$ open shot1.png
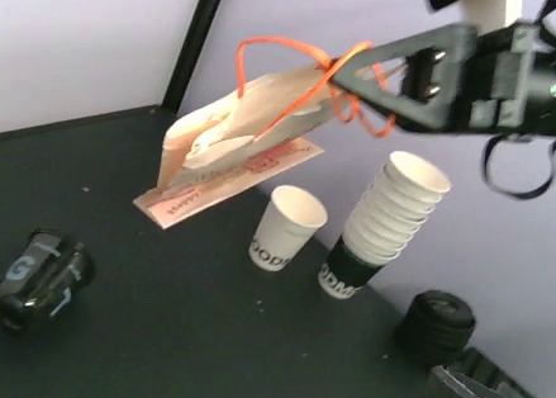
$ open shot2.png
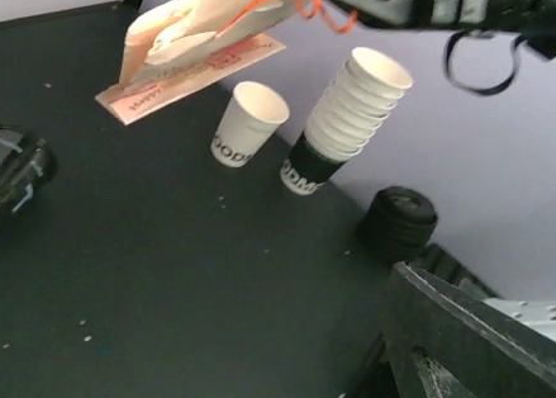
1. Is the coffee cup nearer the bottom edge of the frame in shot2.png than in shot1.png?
no
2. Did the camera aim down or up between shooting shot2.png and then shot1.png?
up
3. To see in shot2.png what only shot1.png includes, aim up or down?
up
